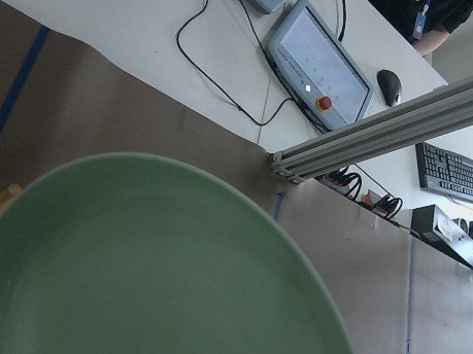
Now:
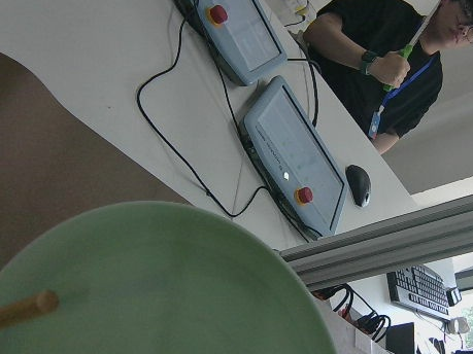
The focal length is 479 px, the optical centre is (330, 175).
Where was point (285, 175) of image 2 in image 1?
[307, 87]
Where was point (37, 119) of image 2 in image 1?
[99, 77]
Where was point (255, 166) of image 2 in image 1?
[281, 82]
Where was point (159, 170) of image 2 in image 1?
[198, 94]
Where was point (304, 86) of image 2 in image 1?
[333, 1]
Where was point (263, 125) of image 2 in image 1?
[285, 46]
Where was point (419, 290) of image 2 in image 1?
[453, 178]
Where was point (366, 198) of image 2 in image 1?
[396, 98]
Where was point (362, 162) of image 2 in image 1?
[394, 65]
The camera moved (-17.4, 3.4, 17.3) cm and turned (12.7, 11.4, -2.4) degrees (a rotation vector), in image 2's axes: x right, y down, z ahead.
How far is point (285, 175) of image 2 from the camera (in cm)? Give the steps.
Same point in image 1: (307, 87)
Lens distortion: small
Corrected for the turn = (307, 87) rotated by (-12.7, -11.4, 2.4) degrees = (212, 191)
Disparity in x = 212 - 285 = -73 px
Pixels from centre = 212 - 330 = -118 px
Depth = (focal length × move right - pixels from centre × move ahead) / disparity = (479 × (-17.4) - (-118) × 17.3) / (-73) = (-8334.6 - (-2041.4)) / (-73) = -6293.2 / (-73) = 86.2 cm
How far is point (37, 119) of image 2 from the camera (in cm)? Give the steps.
Same point in image 1: (99, 77)
Lens distortion: small
Corrected for the turn = (99, 77) rotated by (-12.7, -11.4, 2.4) degrees = (-22, 167)
Disparity in x = -22 - 37 = -59 px
Pixels from centre = -22 - 330 = -352 px
Depth = (focal length × move right - pixels from centre × move ahead) / disparity = (479 × (-17.4) - (-352) × 17.3) / (-59) = (-8334.6 - (-6089.6)) / (-59) = -2245 / (-59) = 38.1 cm
